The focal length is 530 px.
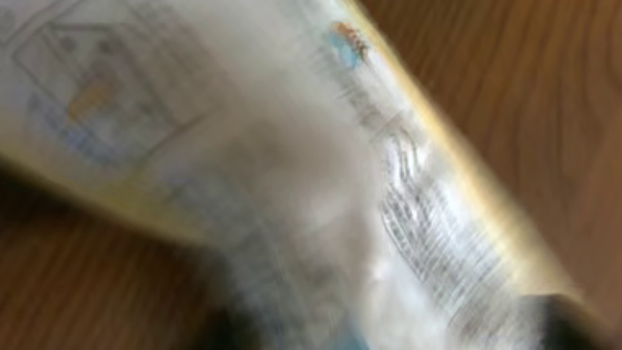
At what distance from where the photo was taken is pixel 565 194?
0.194 metres

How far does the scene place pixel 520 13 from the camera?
0.643 ft

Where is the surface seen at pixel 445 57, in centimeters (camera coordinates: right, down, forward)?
(5.0, -4.3, 19.0)

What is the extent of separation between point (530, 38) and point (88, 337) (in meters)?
0.184

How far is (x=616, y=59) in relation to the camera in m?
0.202

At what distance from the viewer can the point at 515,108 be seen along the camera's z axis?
193 millimetres

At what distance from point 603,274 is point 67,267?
18.7 centimetres

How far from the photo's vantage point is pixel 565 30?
19.9cm

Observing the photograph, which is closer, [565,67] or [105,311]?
[105,311]

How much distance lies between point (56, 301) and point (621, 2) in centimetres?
23.4

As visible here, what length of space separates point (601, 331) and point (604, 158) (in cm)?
6.7

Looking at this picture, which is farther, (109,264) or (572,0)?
(572,0)

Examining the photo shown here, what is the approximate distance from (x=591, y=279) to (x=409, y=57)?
0.363ft

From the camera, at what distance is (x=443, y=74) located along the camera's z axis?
18.9 centimetres

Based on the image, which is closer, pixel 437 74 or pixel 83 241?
pixel 83 241

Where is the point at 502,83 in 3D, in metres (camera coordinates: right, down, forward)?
(0.073, -0.035, 0.193)

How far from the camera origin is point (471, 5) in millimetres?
193

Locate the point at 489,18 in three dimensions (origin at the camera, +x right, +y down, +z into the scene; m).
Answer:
(0.068, -0.060, 0.193)

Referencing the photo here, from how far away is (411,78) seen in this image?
0.610ft

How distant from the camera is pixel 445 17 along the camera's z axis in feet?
0.625

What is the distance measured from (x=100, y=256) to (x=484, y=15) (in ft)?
0.513
